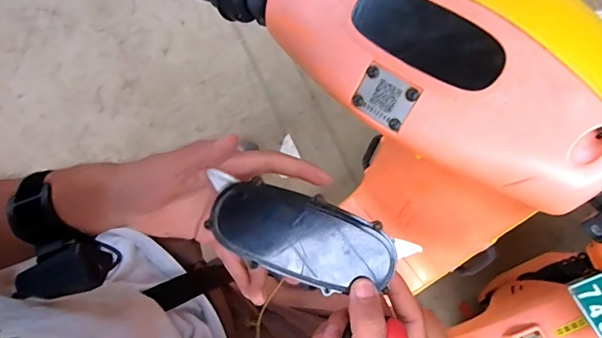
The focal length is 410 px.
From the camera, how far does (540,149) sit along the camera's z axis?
0.845 ft

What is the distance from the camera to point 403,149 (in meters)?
0.81

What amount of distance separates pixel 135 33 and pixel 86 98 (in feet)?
0.90

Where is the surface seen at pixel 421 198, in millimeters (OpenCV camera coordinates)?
(242, 59, 818)

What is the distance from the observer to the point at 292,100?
1.37m

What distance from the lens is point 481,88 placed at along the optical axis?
0.890ft

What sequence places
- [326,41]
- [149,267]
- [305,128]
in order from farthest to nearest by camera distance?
1. [305,128]
2. [149,267]
3. [326,41]

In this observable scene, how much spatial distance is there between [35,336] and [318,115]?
111.5cm

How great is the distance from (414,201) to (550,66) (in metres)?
0.61

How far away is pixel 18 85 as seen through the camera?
1381 millimetres

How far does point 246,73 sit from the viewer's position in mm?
1400

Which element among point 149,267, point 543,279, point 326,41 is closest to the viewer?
point 326,41

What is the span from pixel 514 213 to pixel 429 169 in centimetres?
15.7

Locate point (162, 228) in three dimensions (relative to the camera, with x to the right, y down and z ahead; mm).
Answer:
(-108, 47, 320)

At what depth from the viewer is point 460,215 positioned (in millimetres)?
753

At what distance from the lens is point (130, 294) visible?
1.261 feet

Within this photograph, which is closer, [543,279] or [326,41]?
[326,41]

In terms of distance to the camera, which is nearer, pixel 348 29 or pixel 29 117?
pixel 348 29

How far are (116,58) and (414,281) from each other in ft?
3.87

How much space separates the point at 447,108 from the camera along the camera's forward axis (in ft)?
0.92

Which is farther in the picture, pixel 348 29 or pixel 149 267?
pixel 149 267

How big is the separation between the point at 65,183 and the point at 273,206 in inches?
6.55

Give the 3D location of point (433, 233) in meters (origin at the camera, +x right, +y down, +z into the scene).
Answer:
(0.279, 0.135, 0.861)
